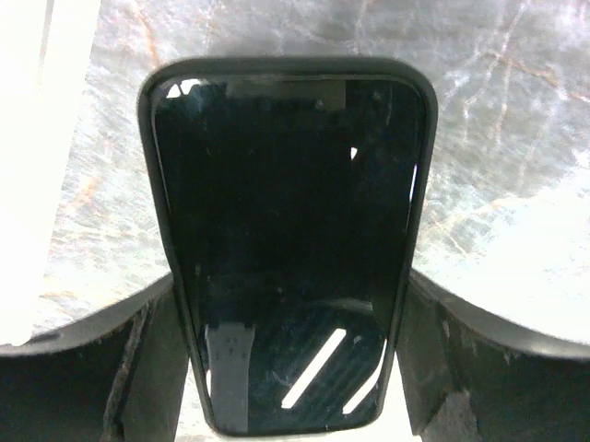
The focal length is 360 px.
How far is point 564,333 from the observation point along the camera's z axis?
0.536ft

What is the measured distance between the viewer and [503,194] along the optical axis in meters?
0.134

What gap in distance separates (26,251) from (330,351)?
13.9 centimetres

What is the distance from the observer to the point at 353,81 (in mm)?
91

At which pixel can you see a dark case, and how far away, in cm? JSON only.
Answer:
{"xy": [290, 230], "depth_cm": 10.7}

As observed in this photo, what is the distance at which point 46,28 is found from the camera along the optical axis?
0.381 feet

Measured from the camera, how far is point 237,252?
0.109 metres

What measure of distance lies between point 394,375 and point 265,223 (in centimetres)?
12.2

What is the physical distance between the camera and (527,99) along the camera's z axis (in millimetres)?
118

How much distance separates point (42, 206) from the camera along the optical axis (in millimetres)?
146

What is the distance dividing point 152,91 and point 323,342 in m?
0.095

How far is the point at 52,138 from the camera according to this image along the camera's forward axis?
13.2 centimetres

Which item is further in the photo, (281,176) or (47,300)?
(47,300)

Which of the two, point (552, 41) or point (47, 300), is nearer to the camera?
point (552, 41)

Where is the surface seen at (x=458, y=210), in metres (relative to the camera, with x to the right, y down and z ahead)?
(0.061, -0.005, 0.138)

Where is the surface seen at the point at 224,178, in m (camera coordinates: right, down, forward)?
(-0.021, -0.012, 0.099)

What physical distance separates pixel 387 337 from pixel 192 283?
7.0cm
